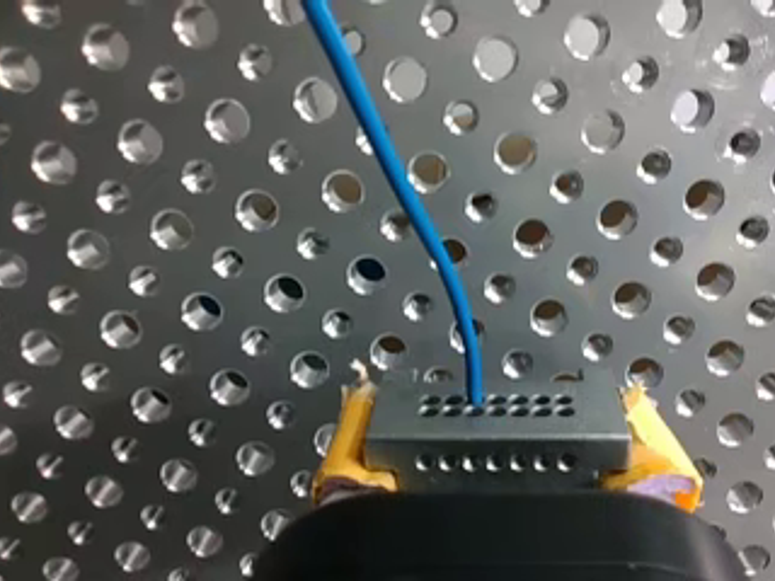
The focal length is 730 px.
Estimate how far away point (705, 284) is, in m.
0.182
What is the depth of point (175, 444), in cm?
18.4
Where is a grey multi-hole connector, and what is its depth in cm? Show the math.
Position in the image: (536, 441)
Endpoints: (368, 435), (627, 429)
Apparent size = sqrt((627 - 368)^2 + (435 - 429)^2) = 259 px
Real size ≈ 4.0 cm
Depth = focal length * real size / apparent size = 730 * 4.0 / 259 = 11.3 cm
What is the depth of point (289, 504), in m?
0.190
